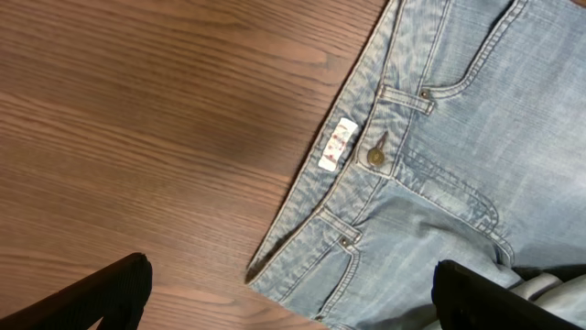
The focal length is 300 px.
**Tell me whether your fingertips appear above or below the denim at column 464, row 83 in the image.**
Below

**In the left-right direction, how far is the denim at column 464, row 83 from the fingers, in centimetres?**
Right by 16.1 centimetres

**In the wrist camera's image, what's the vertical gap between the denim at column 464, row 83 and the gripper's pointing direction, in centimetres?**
Up by 1.9 centimetres

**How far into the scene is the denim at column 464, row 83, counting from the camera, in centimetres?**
27.8 centimetres

